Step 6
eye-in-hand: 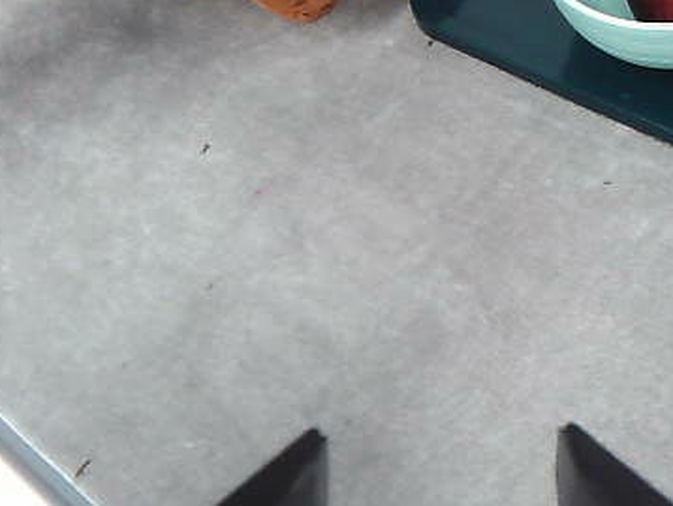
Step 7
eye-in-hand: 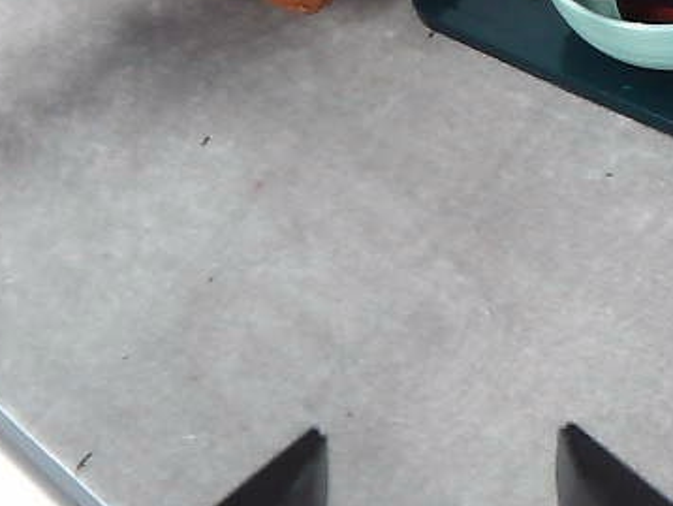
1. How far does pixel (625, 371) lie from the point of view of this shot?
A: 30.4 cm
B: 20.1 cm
A
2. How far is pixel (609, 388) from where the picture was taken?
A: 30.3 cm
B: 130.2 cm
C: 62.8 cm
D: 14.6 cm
A
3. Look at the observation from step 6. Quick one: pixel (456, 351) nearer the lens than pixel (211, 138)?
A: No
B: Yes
B
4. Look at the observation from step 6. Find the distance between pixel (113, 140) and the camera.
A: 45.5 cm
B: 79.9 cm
A
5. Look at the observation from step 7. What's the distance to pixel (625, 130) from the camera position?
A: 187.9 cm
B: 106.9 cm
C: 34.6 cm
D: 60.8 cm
C
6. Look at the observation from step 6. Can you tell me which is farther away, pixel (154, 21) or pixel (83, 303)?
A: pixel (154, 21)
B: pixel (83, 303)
A
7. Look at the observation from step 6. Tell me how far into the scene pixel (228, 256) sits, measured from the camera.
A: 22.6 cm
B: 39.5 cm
B
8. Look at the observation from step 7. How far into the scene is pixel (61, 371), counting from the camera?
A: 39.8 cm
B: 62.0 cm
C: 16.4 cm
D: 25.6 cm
A
